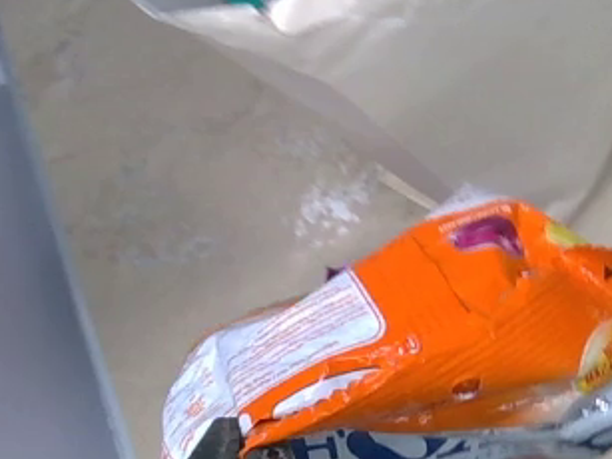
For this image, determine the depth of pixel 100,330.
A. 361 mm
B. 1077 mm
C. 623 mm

C

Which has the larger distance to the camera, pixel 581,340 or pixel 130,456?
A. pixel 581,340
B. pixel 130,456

B

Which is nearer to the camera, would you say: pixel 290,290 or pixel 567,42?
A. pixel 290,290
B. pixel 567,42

B

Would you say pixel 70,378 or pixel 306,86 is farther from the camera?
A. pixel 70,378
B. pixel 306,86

A

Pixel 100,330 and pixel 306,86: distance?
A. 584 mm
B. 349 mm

B

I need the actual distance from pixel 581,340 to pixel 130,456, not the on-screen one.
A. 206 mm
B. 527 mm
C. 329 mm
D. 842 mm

B

